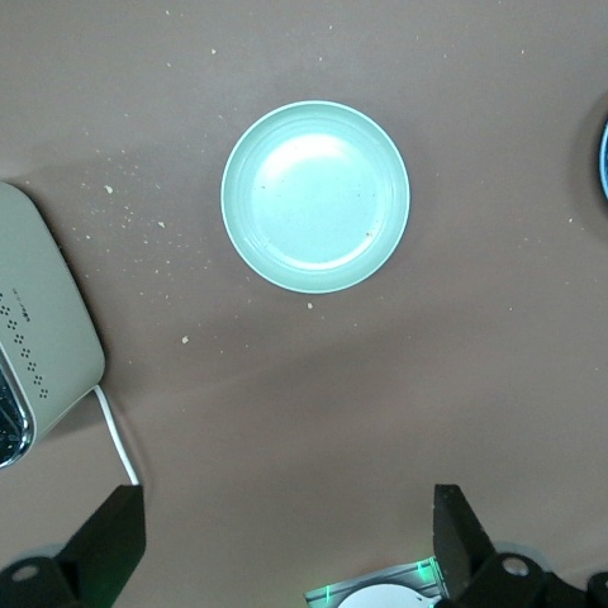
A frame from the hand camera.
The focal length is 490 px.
Which is nearer the fingertip pads, the blue plate @ (316, 195) or the toaster @ (6, 347)?
Answer: The toaster
